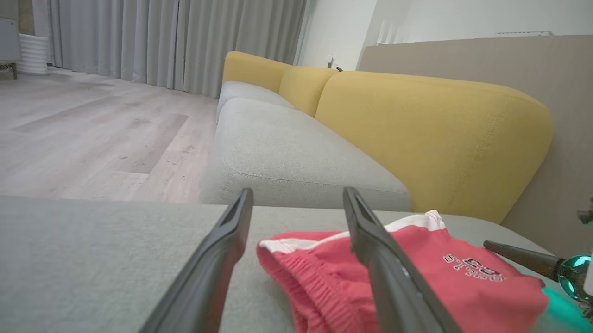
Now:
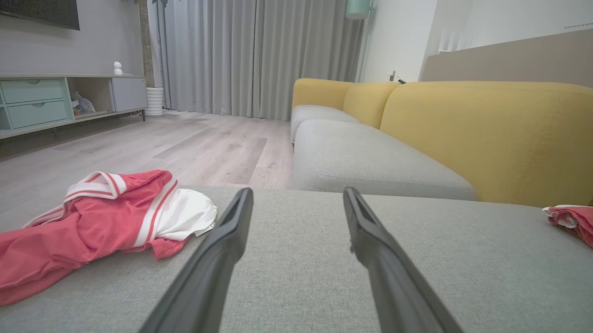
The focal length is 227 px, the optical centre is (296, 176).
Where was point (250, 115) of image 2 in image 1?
[171, 87]
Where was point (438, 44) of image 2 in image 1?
[377, 35]
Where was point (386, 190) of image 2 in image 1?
[318, 195]
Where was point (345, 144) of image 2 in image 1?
[273, 132]
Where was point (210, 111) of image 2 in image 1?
[118, 75]
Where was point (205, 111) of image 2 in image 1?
[111, 75]
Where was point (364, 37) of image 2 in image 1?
[305, 18]
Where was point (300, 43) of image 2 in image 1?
[236, 11]
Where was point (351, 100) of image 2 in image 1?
[287, 83]
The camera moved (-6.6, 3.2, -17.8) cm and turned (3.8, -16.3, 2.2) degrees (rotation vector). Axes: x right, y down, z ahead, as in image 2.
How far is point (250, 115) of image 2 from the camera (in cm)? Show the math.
Match in image 1: (171, 87)
Lens distortion: small
Corrected for the turn = (171, 87) rotated by (-3.8, 16.3, -2.2) degrees = (245, 115)
Parallax in x = 245 - 250 = -5 px, too small to triangulate
Depth by eye: about 367.1 cm
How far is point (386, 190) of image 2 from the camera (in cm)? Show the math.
Match in image 1: (318, 195)
Lens distortion: small
Corrected for the turn = (318, 195) rotated by (-3.8, 16.3, -2.2) degrees = (389, 210)
Parallax in y = 210 - 190 = 20 px
Pixels from centre = 210 - 176 = 34 px
Depth = (focal length * move down - pixels from centre * move ahead) / parallax = (227 * 3.2 - 34 * (-17.8)) / 20 = (726.4 - (-605.2)) / 20 = 1331.6 / 20 = 66.6 cm
